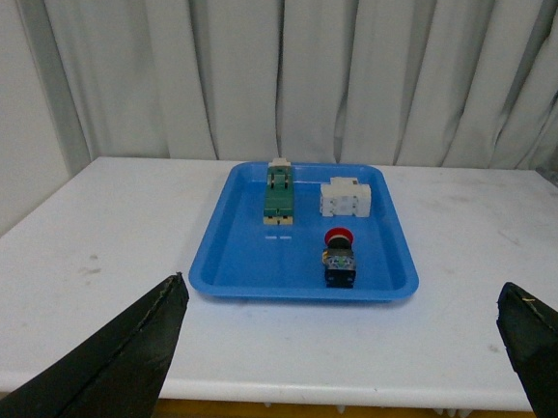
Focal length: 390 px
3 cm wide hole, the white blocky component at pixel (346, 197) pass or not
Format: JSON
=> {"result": false}
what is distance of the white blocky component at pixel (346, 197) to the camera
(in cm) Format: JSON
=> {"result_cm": 58.1}
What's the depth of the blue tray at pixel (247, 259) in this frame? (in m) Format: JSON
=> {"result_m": 0.509}
